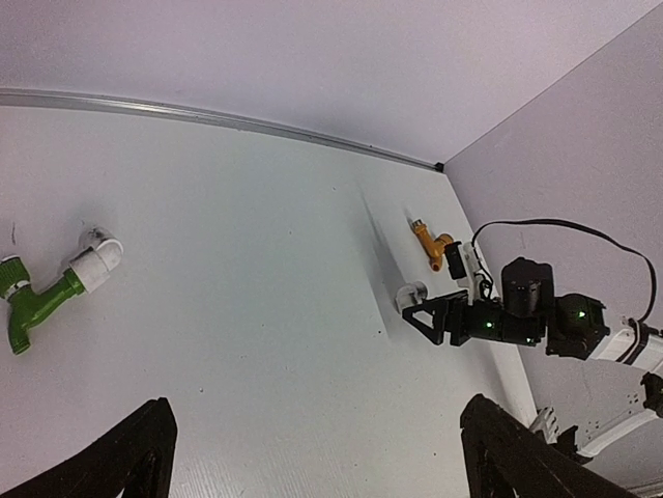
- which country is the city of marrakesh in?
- morocco
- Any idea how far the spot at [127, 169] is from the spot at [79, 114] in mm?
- around 113 mm
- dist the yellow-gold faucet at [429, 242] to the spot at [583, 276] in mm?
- around 416 mm
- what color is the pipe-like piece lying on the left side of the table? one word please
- green
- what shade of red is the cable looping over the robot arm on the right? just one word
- black
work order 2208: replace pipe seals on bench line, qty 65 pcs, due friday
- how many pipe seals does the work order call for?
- it calls for 65 pcs.
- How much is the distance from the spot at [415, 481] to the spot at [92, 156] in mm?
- around 623 mm
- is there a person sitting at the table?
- no, there's no person in view.
